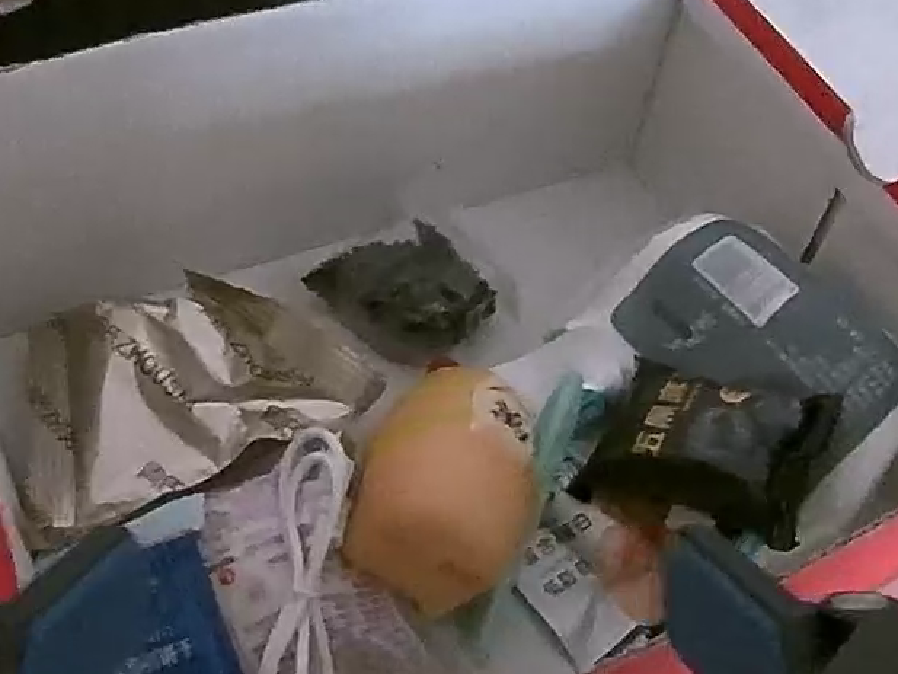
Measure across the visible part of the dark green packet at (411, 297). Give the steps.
Actual size ≈ 4.8 cm
Edges: (360, 246), (458, 344)
Size in the image = √((458 - 360)² + (344 - 246)²) = 139 px
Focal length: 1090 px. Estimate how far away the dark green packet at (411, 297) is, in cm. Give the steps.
Distance = focal length · actual size / size in the image = 1090 · 4.8 / 139 = 37.6 cm
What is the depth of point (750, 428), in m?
0.293
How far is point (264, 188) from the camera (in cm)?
36.3
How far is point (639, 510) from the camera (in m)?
0.315
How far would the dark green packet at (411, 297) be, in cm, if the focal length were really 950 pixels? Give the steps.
Distance = focal length · actual size / size in the image = 950 · 4.8 / 139 = 32.8 cm
